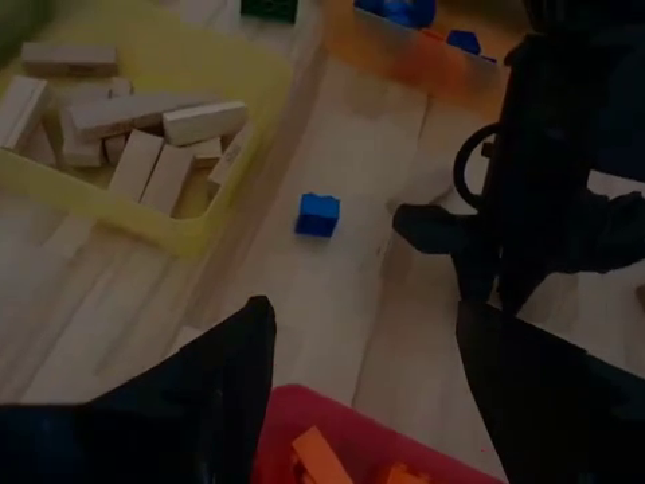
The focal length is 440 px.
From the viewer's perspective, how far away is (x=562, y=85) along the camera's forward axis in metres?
0.239

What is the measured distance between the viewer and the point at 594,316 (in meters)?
0.394

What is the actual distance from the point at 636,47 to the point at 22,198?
16.21 inches

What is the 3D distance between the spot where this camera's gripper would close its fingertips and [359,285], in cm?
25.4

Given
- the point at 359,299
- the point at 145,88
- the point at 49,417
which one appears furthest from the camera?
the point at 145,88

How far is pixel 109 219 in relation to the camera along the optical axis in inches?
12.85

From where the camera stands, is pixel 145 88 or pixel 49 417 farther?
pixel 145 88

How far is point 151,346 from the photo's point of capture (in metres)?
0.306

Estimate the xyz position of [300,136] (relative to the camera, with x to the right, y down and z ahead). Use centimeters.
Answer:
(-2.1, -10.3, 42.8)

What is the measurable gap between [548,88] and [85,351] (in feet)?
1.109

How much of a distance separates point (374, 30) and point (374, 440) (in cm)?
39.0

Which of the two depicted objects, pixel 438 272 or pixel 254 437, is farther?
pixel 438 272

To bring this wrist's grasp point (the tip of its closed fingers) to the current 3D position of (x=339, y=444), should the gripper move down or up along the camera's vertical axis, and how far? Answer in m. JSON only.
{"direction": "down", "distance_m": 0.109}

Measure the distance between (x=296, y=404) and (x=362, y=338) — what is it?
0.096m

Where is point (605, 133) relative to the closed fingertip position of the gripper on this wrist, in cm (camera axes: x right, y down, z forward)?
(13.2, -7.6, 10.9)

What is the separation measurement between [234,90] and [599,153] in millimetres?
316

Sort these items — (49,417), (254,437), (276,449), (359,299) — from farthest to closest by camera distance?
(359,299)
(276,449)
(254,437)
(49,417)

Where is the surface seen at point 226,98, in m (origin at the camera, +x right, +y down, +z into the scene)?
(-0.092, -0.137, 0.419)

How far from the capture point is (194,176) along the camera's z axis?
0.373m

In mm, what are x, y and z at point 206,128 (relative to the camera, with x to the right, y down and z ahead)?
(-100, -98, 377)

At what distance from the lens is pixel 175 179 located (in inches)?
13.70

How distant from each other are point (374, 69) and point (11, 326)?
41.6cm

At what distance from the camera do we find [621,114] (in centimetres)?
21.5

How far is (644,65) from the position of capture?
0.207m

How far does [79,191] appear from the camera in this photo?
29.7 cm

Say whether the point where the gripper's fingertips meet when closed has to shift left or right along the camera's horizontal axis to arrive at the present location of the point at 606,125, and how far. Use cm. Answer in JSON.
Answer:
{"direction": "right", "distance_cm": 13.2}

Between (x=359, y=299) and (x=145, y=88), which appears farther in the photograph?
(x=145, y=88)
